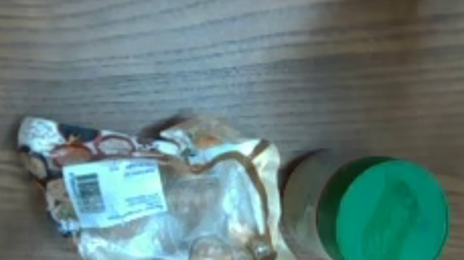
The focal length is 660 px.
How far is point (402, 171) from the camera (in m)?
0.341
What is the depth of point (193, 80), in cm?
39.5
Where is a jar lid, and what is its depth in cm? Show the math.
Location: (381, 204)
Opposite edges: (317, 219), (448, 219)
Span in the image = 448 - 317 = 131 px
Physical span ≈ 7.0 cm
Depth = focal length × physical span / span in the image = 660 × 7.0 / 131 = 35.3 cm
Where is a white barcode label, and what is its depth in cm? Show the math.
Location: (116, 191)
Opposite edges: (71, 199), (161, 183)
Span in the image = √((161 - 71)² + (199 - 183)²) = 91 px
Physical span ≈ 4.8 cm
Depth = focal length × physical span / span in the image = 660 × 4.8 / 91 = 34.8 cm
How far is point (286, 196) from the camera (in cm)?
41.3
